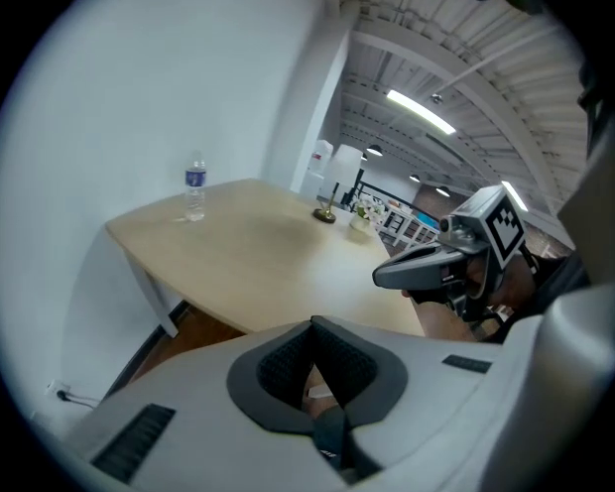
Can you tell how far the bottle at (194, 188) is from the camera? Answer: approx. 35.9cm
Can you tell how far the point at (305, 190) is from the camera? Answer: approx. 202.1cm
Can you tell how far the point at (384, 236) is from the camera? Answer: approx. 360.8cm
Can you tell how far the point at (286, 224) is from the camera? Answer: approx. 59.0cm
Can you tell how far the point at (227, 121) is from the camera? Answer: approx. 57.2cm
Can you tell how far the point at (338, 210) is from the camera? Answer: approx. 102.6cm
